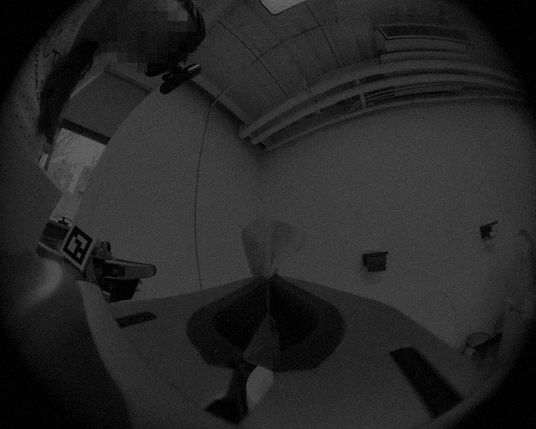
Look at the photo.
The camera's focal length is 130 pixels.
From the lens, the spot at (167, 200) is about 708 millimetres away.
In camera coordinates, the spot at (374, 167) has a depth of 882 millimetres.
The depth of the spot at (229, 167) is 1208 millimetres.
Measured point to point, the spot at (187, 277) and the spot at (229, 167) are 1041 millimetres apart.
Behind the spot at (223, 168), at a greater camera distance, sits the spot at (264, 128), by 263 millimetres.
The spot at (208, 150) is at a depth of 1019 millimetres.
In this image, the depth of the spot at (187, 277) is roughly 729 millimetres.
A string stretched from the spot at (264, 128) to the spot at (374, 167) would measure 1294 millimetres.
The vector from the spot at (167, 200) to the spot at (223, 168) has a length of 598 millimetres.
